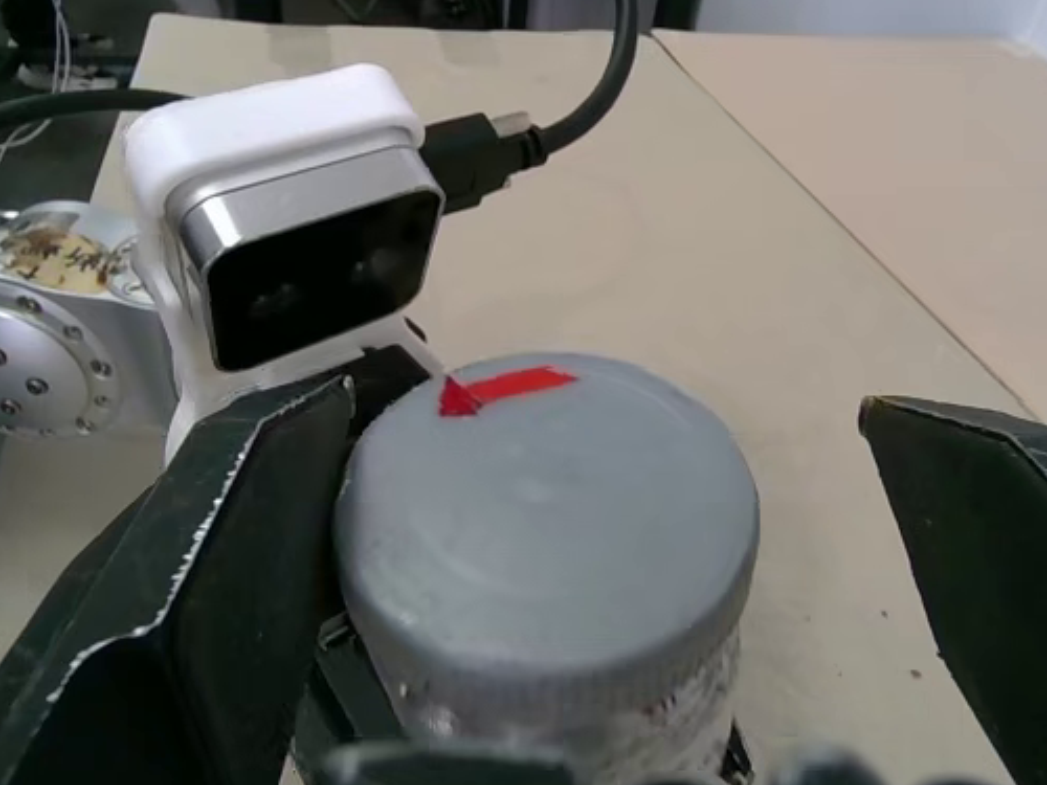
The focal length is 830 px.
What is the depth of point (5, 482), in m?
0.255
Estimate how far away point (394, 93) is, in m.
0.135
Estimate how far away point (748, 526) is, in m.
0.089
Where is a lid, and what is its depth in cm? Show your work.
Position in the image: (547, 513)
Edge pixels: (336, 534), (756, 534)
Size in pixels = 756 - 336 = 420 px
Actual size ≈ 4.5 cm
Distance = focal length × actual size / size in pixels = 830 × 4.5 / 420 = 8.9 cm
